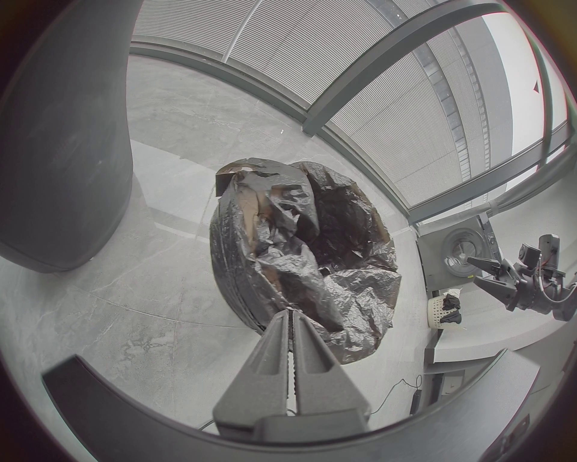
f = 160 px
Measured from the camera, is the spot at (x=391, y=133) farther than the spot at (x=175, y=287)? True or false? true
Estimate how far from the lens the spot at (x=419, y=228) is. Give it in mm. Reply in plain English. It's 1528 millimetres away.
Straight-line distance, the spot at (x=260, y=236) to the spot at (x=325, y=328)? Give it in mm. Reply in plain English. Best guess: 77 millimetres.
